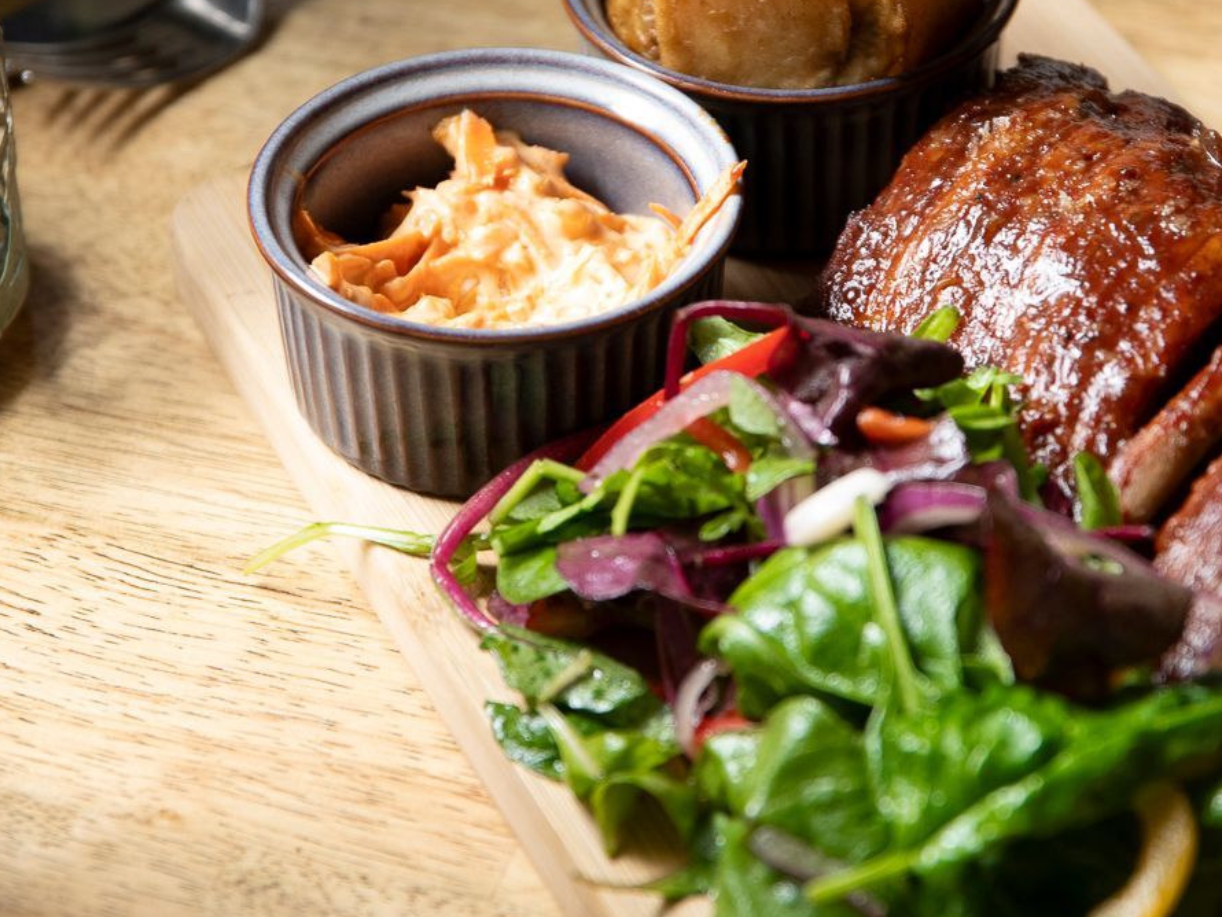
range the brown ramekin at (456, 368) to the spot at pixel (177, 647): 81mm
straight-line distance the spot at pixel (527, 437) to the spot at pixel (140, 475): 92mm
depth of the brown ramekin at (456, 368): 767mm
